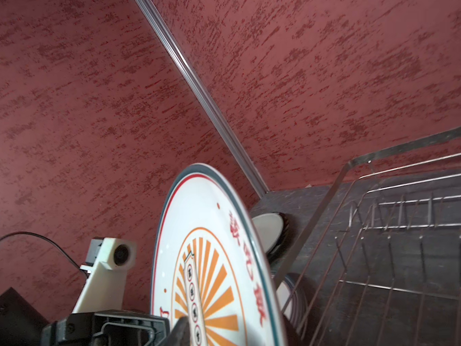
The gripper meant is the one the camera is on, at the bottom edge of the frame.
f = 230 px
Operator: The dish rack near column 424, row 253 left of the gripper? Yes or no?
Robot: no
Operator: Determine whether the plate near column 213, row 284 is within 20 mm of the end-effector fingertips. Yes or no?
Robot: no
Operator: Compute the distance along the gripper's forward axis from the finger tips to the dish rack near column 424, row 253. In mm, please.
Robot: Looking down the gripper's axis, the fingertips are behind the dish rack near column 424, row 253 by 189 mm.
